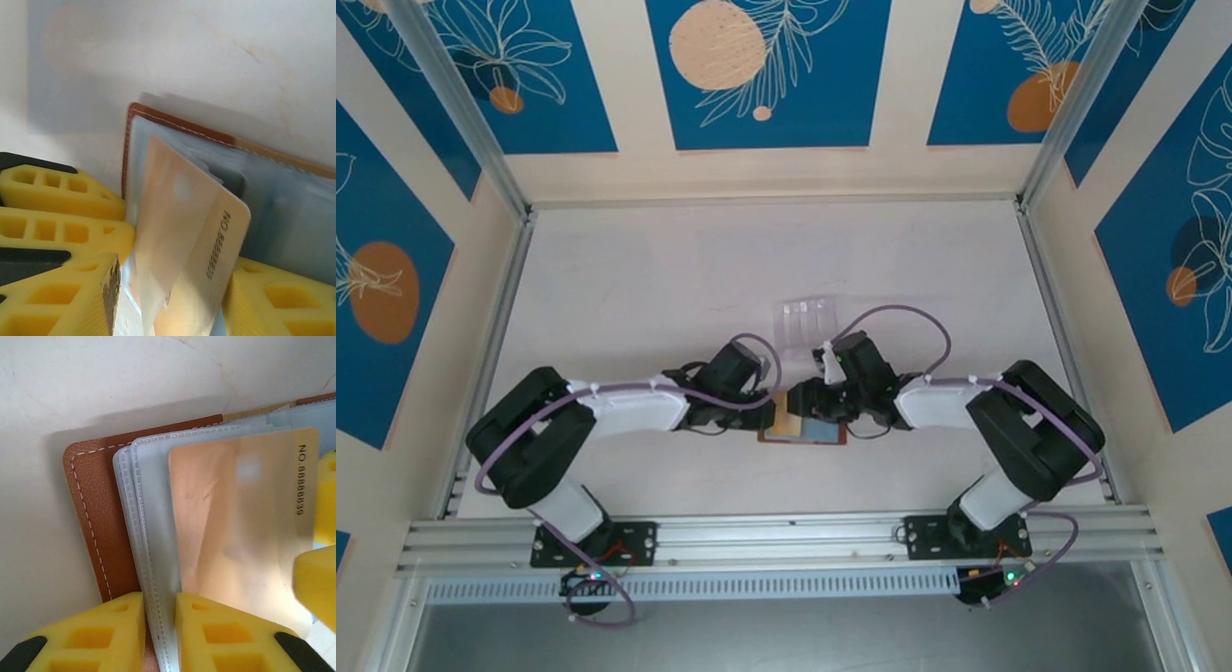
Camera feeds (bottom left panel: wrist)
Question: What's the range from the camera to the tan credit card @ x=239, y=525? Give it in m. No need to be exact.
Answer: Approx. 0.10m

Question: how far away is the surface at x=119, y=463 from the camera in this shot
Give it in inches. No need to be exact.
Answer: Approx. 3in

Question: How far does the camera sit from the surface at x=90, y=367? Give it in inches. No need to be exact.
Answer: Approx. 3in

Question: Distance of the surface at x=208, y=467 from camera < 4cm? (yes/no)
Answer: No

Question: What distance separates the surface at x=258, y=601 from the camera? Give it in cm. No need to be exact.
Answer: Approx. 11cm

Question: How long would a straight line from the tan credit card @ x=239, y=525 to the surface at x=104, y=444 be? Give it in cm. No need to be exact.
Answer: Approx. 5cm

